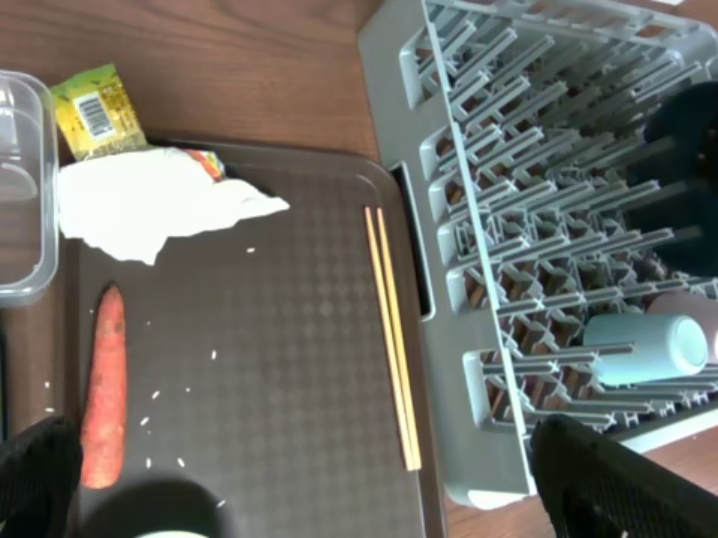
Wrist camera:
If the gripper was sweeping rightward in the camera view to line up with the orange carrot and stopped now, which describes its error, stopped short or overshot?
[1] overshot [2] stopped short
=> 1
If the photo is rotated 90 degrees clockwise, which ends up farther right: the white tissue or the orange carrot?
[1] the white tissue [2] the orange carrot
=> 1
